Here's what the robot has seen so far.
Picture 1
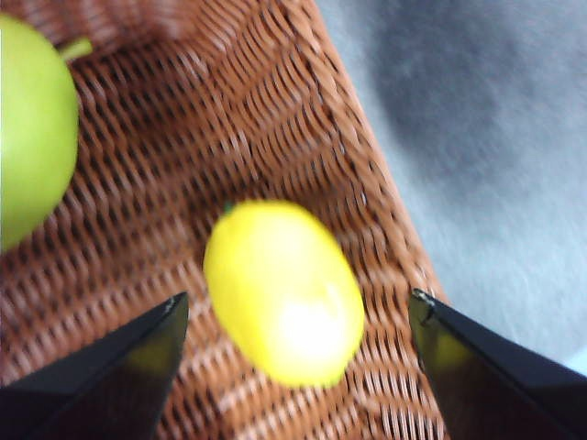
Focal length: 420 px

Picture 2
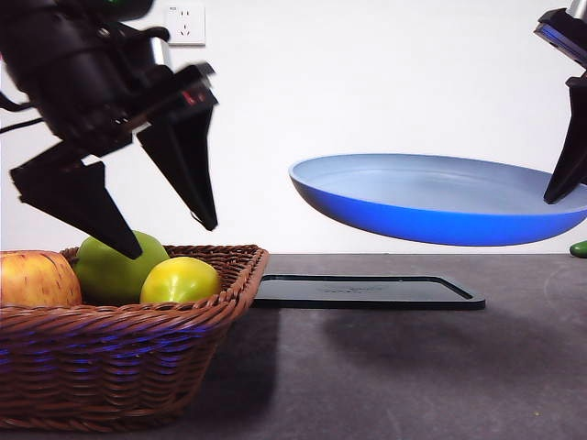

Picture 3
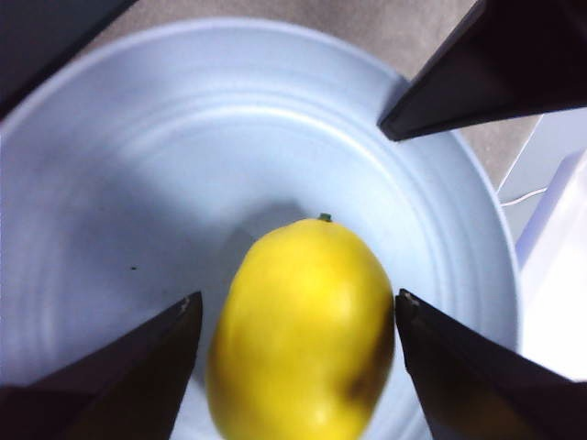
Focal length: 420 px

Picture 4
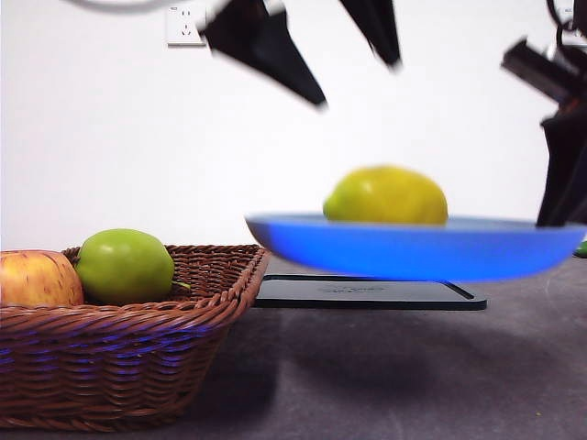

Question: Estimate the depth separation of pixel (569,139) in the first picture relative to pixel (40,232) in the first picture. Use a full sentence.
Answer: Pixel (569,139) in the first picture is farther from the camera than pixel (40,232) in the first picture by 0.119 meters.

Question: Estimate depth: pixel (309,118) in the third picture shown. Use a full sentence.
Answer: From where the picture was taken, pixel (309,118) in the third picture shown is about 0.191 meters away.

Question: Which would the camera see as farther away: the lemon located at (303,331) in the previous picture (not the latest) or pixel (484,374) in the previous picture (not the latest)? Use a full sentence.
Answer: When the lemon located at (303,331) in the previous picture (not the latest) and pixel (484,374) in the previous picture (not the latest) are compared by camera distance, the farther is the lemon located at (303,331) in the previous picture (not the latest).

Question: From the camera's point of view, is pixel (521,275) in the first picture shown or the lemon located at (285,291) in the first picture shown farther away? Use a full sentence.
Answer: Between the lemon located at (285,291) in the first picture shown and pixel (521,275) in the first picture shown, the object deeper in the scene is pixel (521,275) in the first picture shown.

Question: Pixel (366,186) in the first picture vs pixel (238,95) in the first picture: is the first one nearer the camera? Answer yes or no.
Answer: Yes

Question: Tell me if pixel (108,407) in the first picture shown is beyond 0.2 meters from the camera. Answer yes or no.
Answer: No

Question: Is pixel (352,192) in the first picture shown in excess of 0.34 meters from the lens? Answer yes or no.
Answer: No

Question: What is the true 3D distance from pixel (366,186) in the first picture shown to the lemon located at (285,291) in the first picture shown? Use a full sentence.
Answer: The distance of pixel (366,186) in the first picture shown from the lemon located at (285,291) in the first picture shown is about 0.056 meters.

